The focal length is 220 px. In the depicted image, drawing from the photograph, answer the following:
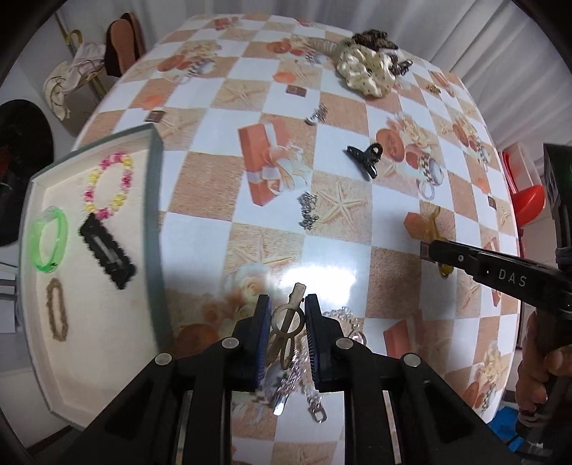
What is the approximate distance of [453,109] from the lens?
289 mm

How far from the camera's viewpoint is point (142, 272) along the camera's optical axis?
158mm

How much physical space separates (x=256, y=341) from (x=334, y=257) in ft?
0.399

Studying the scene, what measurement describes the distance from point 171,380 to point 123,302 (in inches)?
5.42

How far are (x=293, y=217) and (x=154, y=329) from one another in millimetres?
147

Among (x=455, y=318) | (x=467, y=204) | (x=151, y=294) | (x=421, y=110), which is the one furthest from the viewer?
(x=421, y=110)

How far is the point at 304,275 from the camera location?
18.2cm

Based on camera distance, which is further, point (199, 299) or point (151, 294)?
point (199, 299)

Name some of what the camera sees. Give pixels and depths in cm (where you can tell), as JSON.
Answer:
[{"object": "pink-and-yellow bead bracelet", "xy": [107, 185]}, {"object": "black snap clip", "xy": [107, 252], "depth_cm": 15.0}, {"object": "cream dotted scrunchie", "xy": [365, 69], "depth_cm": 21.5}, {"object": "silver chain", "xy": [314, 404]}, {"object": "small brown braided band", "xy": [56, 309]}, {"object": "bag", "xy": [67, 86]}]

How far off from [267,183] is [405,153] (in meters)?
0.176

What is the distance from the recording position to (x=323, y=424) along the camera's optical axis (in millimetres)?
153

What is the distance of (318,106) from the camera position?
22.7 centimetres

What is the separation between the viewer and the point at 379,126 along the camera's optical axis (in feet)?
0.768

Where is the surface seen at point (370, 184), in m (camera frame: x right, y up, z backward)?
(0.084, 0.062, -0.211)

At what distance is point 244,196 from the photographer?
0.190 meters

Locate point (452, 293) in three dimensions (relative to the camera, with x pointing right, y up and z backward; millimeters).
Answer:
(188, -57, -199)

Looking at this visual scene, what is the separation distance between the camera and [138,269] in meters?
0.158

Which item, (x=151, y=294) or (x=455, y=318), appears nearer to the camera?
(x=151, y=294)
